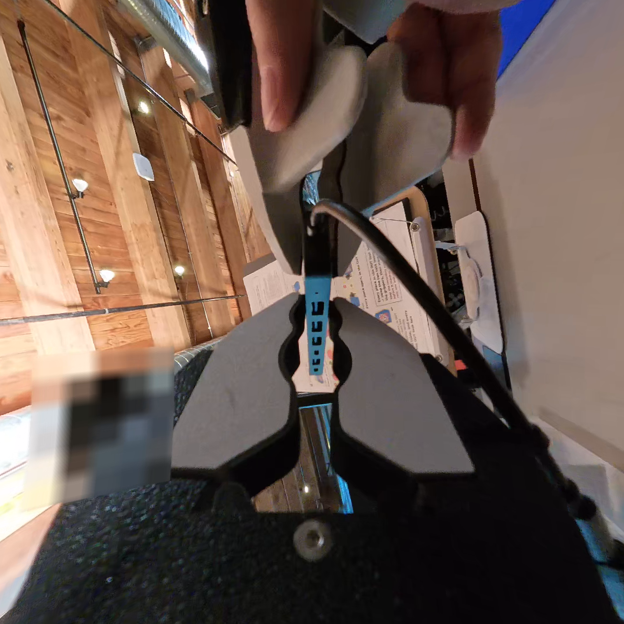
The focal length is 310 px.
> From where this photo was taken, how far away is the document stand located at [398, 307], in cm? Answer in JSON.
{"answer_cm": 48.3}
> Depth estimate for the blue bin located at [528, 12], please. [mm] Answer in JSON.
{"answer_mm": 247}
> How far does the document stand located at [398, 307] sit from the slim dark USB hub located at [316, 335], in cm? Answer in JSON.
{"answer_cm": 37.1}
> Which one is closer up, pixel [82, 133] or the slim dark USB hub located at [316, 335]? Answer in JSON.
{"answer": "slim dark USB hub located at [316, 335]"}
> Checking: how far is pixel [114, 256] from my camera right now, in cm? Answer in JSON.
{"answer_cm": 338.7}
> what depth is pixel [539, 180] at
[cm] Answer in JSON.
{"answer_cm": 30.9}
